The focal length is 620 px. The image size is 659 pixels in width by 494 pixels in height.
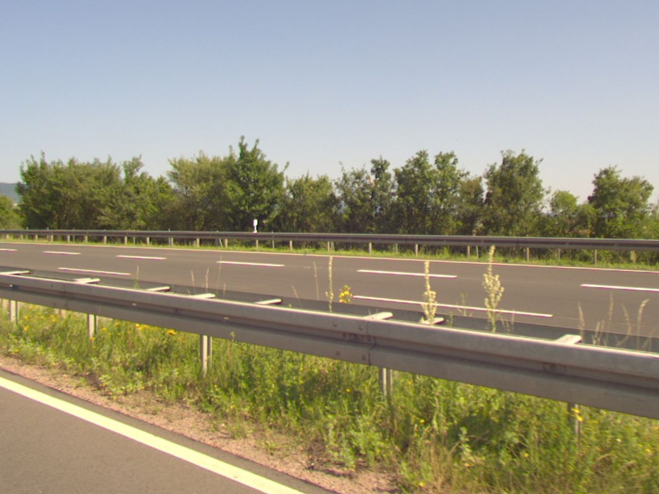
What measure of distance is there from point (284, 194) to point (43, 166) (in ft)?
86.7

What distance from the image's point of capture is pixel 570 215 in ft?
74.9

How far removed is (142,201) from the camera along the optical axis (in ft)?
130

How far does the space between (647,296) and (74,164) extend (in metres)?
39.6

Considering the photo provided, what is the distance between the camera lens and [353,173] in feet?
91.7

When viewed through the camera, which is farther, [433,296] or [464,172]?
[464,172]

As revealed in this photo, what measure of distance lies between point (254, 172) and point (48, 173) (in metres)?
19.9

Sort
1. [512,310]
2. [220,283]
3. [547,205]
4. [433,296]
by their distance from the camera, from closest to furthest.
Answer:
[512,310] < [433,296] < [220,283] < [547,205]

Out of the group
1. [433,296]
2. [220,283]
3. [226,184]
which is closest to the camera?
[433,296]

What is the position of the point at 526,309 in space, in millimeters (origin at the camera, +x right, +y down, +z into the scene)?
(3310, 1021, 10394)

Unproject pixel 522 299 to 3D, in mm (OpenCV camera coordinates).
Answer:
(3573, 942, 11432)

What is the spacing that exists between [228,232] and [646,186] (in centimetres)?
2023

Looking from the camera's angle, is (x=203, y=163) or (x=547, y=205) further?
(x=203, y=163)

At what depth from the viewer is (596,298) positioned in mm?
11446

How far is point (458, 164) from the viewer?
84.0 ft

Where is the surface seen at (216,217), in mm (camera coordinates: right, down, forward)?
(-6590, -1686, 36315)

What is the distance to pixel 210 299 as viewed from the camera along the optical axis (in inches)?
502

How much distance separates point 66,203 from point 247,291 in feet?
123

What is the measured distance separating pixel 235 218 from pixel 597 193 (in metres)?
17.9

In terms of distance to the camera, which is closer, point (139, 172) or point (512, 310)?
point (512, 310)

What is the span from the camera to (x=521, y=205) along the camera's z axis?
23163 mm

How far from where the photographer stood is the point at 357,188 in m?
28.1

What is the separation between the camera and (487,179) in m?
24.7
